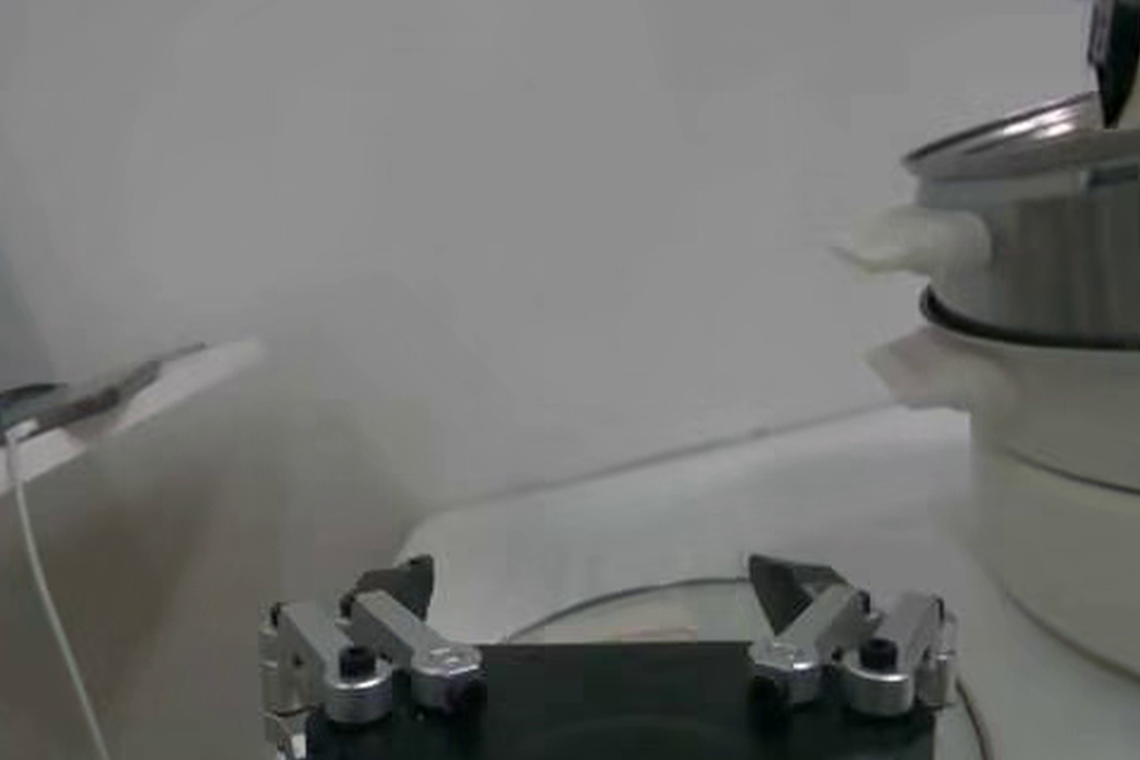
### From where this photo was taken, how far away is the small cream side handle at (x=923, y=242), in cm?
31.5 centimeters

